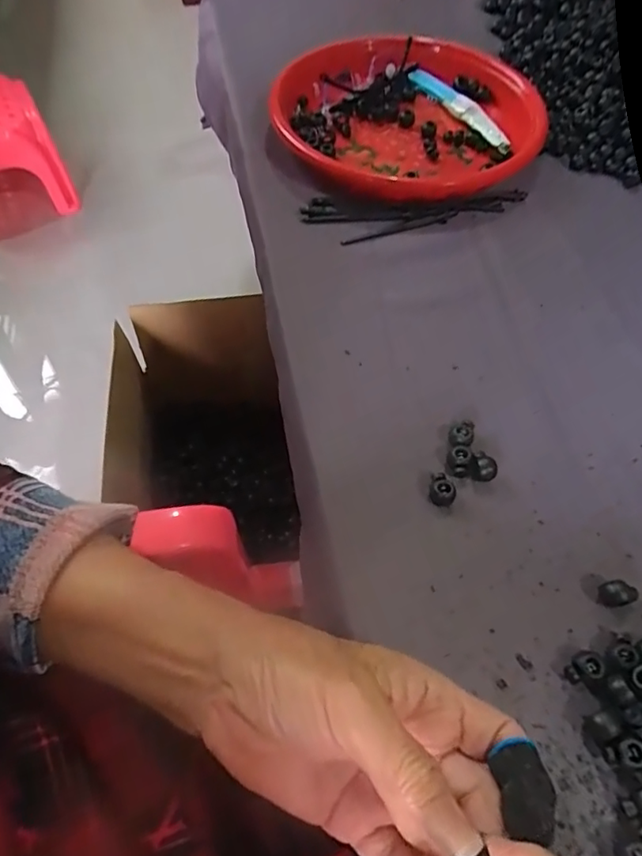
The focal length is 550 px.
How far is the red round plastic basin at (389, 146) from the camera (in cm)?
53.6
